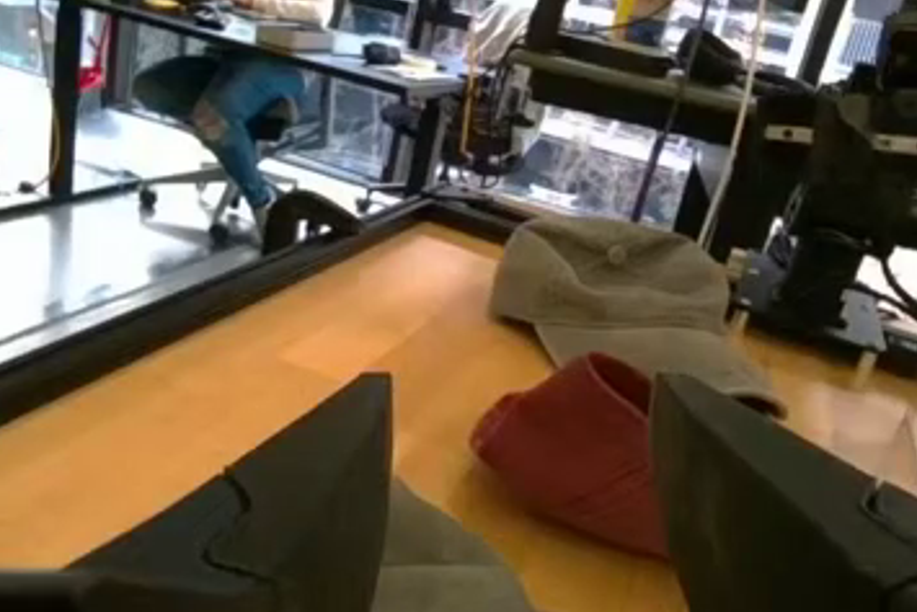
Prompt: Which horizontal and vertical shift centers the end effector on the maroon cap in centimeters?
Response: 3.9 right / 15.1 down

